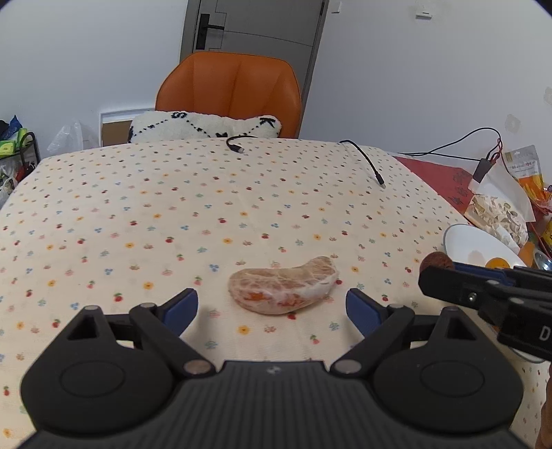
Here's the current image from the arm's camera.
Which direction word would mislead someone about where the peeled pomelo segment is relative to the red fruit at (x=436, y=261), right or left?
right
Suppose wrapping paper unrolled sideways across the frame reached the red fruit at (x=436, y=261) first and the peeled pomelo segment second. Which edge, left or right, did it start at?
right
